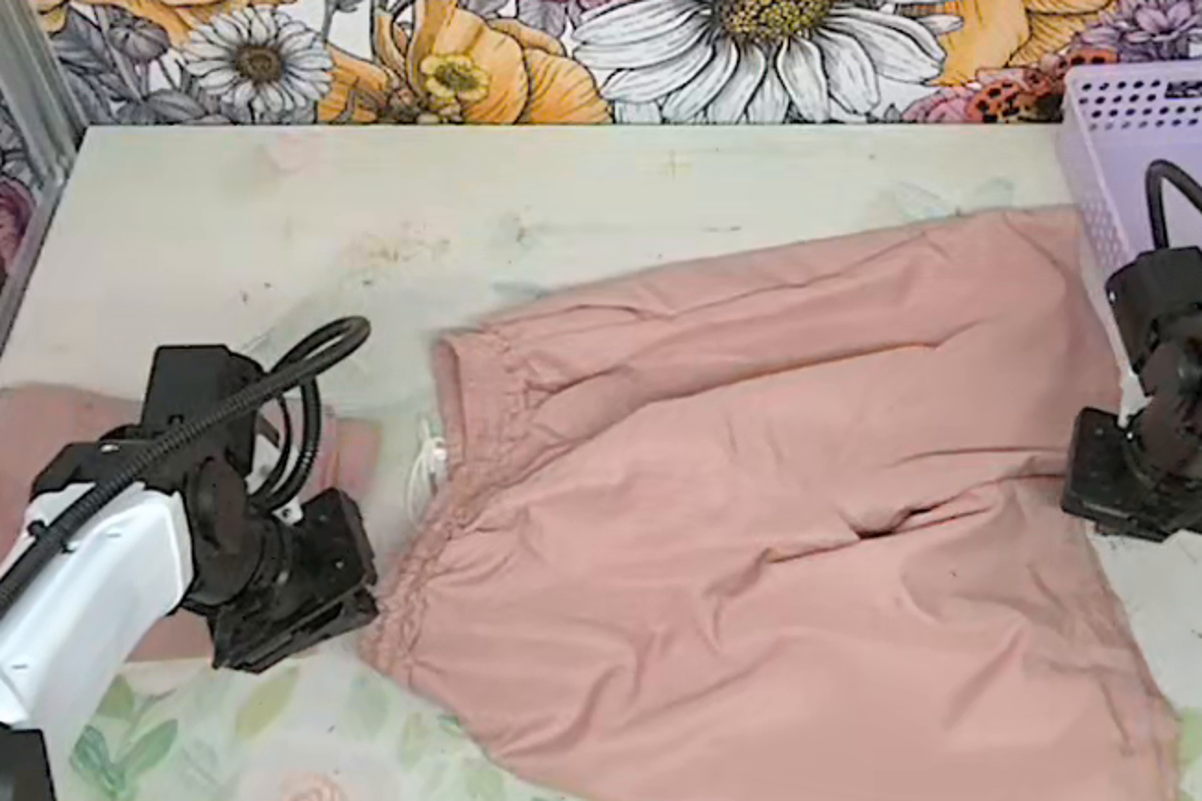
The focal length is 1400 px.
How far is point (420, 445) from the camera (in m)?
1.028
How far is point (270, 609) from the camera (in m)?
0.767
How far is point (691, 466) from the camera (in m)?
0.942
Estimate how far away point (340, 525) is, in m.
0.805
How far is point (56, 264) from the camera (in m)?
1.171
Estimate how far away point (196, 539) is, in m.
0.649
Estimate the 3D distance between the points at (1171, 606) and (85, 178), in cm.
94.1
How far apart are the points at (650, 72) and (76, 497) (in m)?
0.710
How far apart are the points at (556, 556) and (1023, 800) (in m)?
0.329
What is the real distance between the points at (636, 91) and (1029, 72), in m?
0.348
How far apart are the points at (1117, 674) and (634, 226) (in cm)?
51.4
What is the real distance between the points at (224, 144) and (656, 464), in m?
0.553
